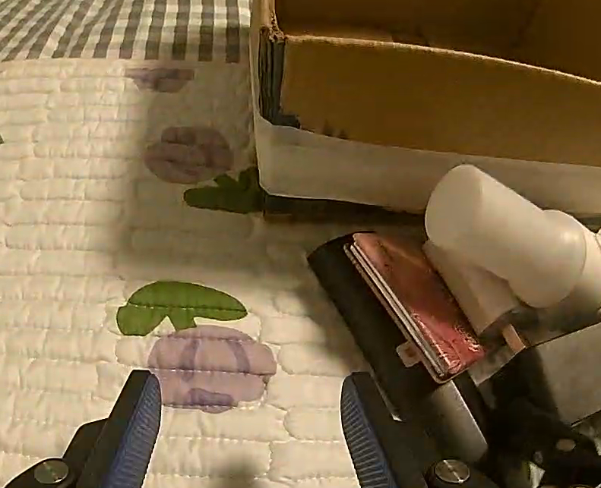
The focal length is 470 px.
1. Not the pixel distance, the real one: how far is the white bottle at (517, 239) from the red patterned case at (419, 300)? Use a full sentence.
The Euclidean distance from the white bottle at (517, 239) to the red patterned case at (419, 300) measures 4.6 centimetres.
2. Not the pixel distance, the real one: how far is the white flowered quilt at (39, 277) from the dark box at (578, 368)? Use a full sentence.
The Euclidean distance from the white flowered quilt at (39, 277) to the dark box at (578, 368) measures 23.5 centimetres.
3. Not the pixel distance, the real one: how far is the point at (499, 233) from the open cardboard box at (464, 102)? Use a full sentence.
The Euclidean distance from the point at (499, 233) to the open cardboard box at (464, 102) measures 5.0 centimetres.
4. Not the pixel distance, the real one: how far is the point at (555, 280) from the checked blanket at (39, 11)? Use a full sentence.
The Euclidean distance from the point at (555, 280) to the checked blanket at (39, 11) measures 43.1 centimetres.
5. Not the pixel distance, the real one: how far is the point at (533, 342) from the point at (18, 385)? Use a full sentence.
The Euclidean distance from the point at (533, 342) to the point at (18, 385) measures 21.2 centimetres.
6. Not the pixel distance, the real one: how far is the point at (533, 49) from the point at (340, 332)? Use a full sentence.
The Euclidean distance from the point at (533, 49) to the point at (340, 332) measures 28.4 centimetres.
